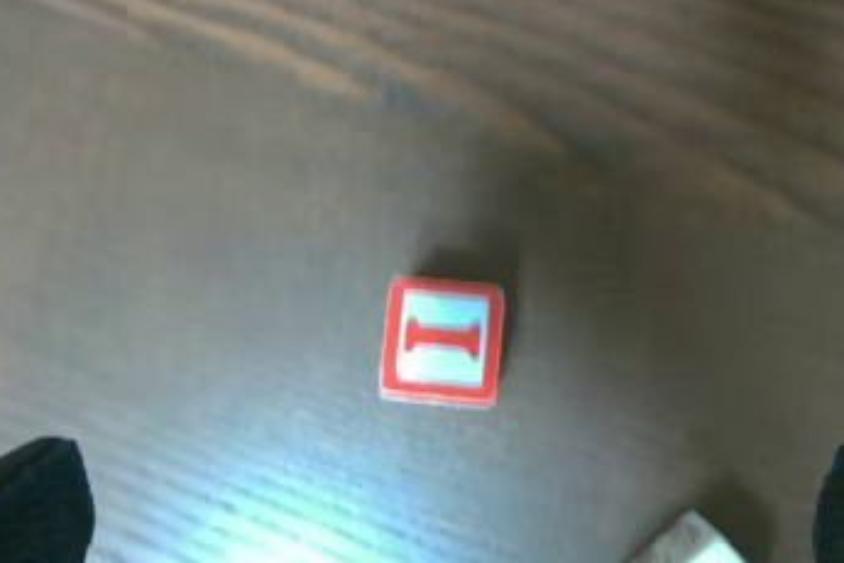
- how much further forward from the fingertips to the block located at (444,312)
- 100 mm
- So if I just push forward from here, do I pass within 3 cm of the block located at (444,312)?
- no
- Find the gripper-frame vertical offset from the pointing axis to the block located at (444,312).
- down 43 mm
